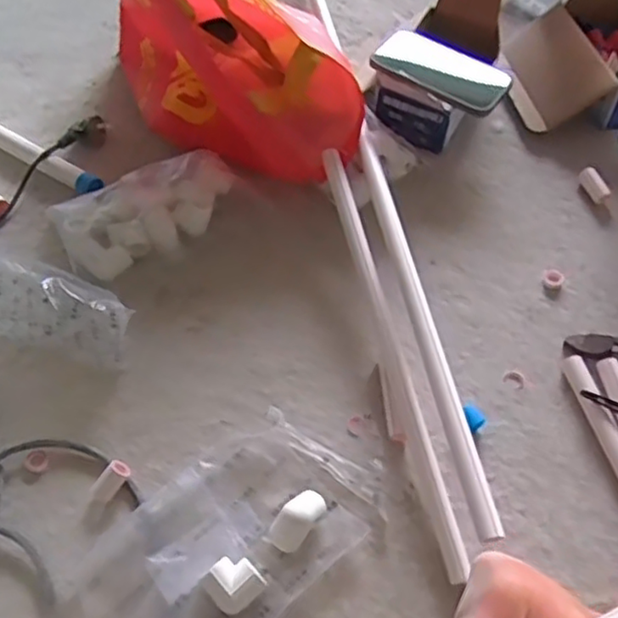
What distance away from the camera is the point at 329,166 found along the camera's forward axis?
725mm

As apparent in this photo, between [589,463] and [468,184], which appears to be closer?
[589,463]

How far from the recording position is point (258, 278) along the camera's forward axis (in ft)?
2.426

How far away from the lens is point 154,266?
0.729 m

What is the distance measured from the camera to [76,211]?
2.454ft

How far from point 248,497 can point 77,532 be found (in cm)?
15.5

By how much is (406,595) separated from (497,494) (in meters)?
0.124

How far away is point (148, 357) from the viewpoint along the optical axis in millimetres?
678

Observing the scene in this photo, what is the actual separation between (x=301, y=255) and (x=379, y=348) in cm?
15.4

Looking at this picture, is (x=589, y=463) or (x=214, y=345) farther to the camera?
(x=214, y=345)

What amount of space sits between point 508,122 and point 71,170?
55.2cm

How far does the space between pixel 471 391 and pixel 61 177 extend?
543 mm

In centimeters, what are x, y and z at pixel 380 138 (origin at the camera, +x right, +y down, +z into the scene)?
(8.4, -19.8, 76.0)

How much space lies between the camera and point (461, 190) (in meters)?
0.792

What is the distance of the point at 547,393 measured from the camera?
2.124ft

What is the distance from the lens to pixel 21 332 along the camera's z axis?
67.2cm

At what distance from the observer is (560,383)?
2.139 feet

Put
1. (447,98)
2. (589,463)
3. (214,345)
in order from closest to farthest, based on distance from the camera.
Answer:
1. (589,463)
2. (214,345)
3. (447,98)

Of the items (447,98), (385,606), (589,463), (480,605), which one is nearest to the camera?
(480,605)

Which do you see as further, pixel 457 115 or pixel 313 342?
pixel 457 115

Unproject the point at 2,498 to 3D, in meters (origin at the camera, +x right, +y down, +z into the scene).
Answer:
(-0.283, 0.175, 0.603)

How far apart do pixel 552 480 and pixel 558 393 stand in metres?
0.089

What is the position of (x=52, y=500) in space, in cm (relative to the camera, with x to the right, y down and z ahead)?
(-23.8, 17.7, 60.4)
